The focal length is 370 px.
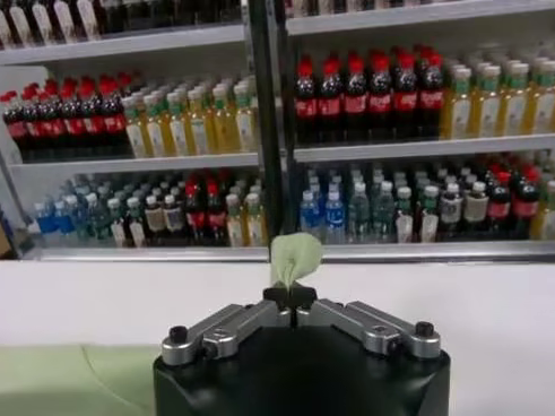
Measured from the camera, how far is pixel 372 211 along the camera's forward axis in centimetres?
119.7

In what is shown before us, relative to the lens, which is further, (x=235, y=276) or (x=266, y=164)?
(x=266, y=164)

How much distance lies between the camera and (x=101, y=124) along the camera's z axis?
121.1 cm

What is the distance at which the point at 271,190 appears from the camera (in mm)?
1108

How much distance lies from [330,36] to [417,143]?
485 millimetres

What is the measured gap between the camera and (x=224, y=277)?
452 millimetres

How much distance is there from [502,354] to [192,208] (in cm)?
106.9

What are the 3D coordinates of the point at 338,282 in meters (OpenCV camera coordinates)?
(0.070, 0.084, 0.425)

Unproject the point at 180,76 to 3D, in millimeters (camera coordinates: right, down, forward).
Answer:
(-362, -489, 1393)

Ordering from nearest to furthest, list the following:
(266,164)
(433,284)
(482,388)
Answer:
(482,388) < (433,284) < (266,164)

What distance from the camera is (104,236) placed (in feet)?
4.50

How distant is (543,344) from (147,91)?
1.25m

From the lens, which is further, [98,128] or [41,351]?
[98,128]

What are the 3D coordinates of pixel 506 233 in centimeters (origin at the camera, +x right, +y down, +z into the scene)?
(71.3, 7.9, 114.9)

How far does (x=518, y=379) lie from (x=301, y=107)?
91.8 centimetres

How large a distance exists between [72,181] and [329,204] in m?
1.07

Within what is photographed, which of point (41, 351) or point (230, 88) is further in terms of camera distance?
point (230, 88)

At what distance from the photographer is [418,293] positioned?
399 mm

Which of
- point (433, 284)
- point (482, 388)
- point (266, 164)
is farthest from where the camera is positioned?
point (266, 164)

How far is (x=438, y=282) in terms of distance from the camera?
41.2 centimetres

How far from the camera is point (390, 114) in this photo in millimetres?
1099

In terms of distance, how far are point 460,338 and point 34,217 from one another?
153.2 centimetres

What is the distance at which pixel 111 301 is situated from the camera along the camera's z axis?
432 millimetres
